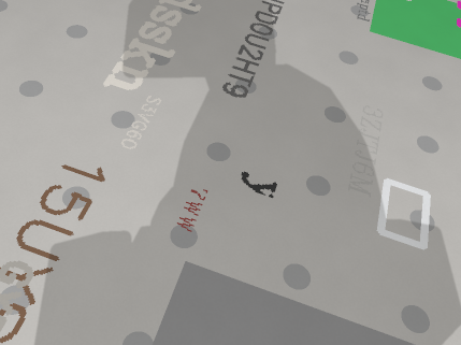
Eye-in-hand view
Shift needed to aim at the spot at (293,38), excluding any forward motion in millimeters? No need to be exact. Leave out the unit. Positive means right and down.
37, -133
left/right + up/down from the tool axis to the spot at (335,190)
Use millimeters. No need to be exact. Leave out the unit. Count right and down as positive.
42, -54
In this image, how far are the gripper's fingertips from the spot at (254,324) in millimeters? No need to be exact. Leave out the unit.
41
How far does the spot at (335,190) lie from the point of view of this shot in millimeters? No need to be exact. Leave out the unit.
194
